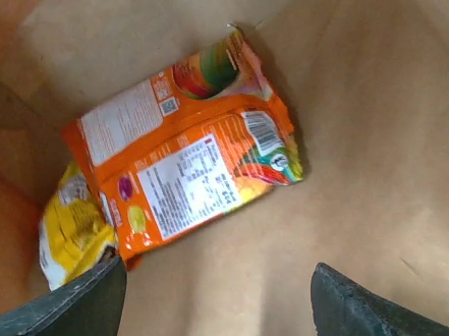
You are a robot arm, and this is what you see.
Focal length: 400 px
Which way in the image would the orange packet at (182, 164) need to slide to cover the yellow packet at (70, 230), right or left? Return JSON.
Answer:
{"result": "left"}
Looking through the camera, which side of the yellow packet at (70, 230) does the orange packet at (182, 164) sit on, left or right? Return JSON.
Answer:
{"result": "right"}
